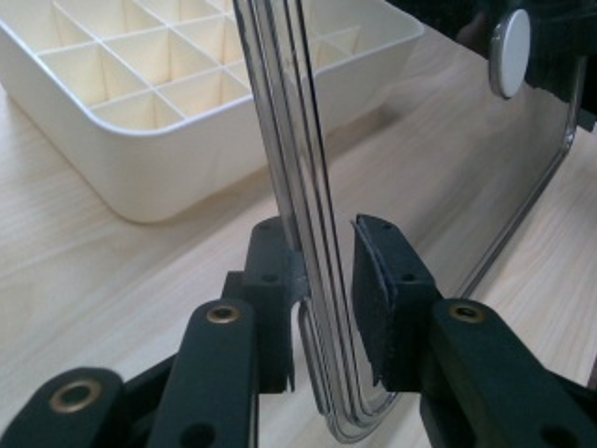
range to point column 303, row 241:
0.08m
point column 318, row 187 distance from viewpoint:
0.08m
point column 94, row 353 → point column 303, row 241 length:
0.16m
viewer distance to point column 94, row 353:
0.19m
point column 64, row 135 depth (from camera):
0.23m
